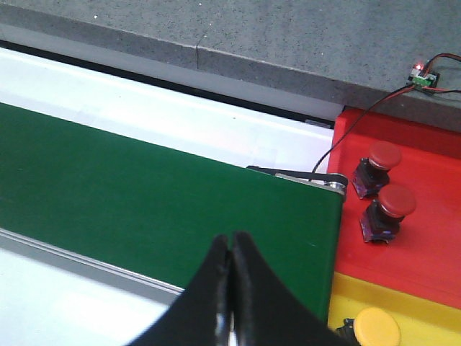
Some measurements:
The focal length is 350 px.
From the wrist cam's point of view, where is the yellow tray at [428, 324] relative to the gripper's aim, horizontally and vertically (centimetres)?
Right 19.9 centimeters, then down 20.9 centimeters.

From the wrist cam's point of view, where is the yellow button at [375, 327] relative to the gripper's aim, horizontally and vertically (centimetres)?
Right 11.7 centimeters, then down 15.7 centimeters.

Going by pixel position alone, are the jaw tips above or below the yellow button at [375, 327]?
Above.

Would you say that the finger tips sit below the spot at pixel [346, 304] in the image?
No.

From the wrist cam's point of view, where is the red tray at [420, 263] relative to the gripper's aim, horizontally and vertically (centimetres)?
Right 21.3 centimeters, then down 17.6 centimeters.

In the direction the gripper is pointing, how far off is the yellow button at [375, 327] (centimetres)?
About 13.1 centimeters.

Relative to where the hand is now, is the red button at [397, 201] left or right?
Right.

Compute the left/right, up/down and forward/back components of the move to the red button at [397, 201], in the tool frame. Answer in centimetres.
Right 17.0 centimeters, then down 9.4 centimeters, then forward 23.5 centimeters.

